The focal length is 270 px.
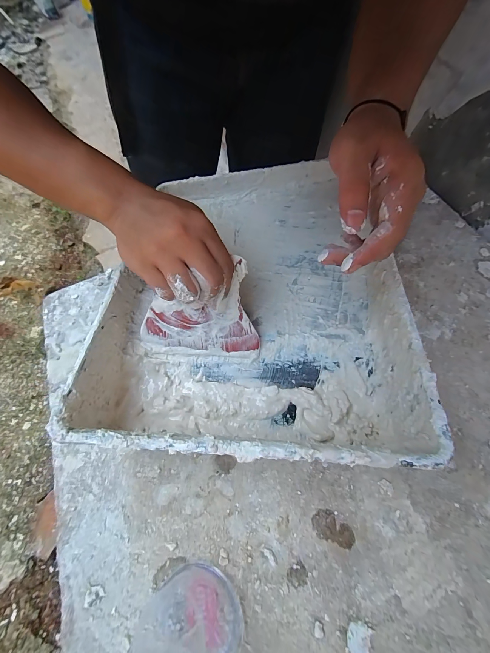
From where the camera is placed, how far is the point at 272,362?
279 millimetres

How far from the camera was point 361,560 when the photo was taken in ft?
0.70

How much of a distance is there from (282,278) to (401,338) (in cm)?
14.0

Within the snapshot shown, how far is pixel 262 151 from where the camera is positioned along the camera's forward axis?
19.21 inches

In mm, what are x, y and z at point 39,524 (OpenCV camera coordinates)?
(-574, 552, 757)

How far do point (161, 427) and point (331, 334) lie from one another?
189mm

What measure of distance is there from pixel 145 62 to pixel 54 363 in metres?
0.42

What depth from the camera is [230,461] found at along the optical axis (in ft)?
0.83

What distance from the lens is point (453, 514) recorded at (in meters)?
0.22

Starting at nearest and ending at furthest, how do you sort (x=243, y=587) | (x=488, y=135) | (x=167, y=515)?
(x=243, y=587) < (x=167, y=515) < (x=488, y=135)

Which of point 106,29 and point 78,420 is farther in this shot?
point 106,29

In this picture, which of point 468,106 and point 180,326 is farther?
point 468,106

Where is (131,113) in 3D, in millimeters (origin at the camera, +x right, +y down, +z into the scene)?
(-169, -317, 403)

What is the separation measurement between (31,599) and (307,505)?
94.7 cm

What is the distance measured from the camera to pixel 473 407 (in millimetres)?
253

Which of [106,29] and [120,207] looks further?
[106,29]

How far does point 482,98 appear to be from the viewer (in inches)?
11.74

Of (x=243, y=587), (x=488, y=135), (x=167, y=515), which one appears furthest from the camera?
(x=488, y=135)

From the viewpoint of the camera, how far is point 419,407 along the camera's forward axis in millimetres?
195

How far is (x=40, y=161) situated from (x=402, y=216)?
26.4cm

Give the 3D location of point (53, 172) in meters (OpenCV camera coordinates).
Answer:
(-0.149, -0.120, 0.210)

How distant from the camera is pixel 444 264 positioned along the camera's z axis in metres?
0.32

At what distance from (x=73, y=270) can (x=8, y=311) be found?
11.70 inches
